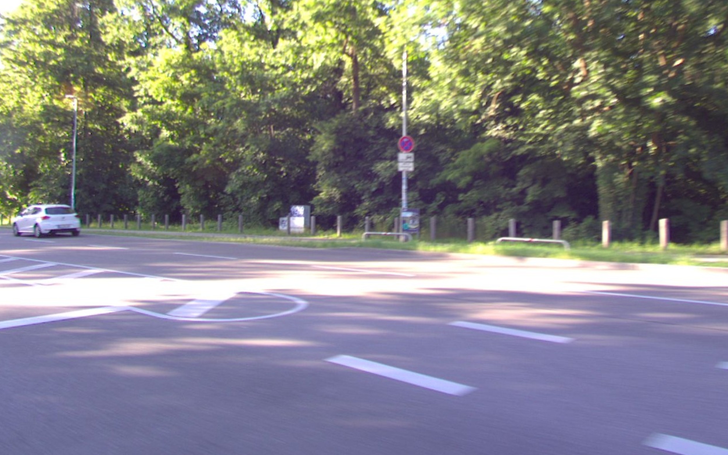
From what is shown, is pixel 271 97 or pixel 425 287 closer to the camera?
pixel 425 287

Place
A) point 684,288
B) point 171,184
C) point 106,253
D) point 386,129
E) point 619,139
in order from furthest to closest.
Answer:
point 171,184, point 386,129, point 106,253, point 619,139, point 684,288

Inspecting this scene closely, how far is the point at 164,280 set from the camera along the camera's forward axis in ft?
38.1

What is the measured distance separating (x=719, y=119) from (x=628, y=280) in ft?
40.1

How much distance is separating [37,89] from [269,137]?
78.9 feet

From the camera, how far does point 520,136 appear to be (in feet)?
67.6

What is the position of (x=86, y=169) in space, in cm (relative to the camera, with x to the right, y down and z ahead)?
(-1947, -397, 4180)

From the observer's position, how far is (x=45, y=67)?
137 feet

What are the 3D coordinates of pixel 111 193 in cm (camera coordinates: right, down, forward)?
(-1790, -238, 4237)

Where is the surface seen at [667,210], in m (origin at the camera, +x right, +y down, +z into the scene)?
(12.68, -0.71, 23.56)

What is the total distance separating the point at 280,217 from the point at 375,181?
21.3 ft

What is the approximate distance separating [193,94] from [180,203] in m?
10.6

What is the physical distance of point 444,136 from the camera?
81.2ft

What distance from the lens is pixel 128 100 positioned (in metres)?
47.9

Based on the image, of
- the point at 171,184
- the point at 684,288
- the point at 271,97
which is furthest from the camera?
the point at 171,184

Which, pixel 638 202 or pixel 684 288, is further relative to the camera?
pixel 638 202

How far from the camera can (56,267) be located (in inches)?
586

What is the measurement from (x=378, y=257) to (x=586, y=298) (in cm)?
743

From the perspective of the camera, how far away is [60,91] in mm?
44718

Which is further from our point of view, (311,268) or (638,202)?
(638,202)

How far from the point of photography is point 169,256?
55.3 ft

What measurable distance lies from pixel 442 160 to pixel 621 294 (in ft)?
58.6

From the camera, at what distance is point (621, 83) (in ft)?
46.0
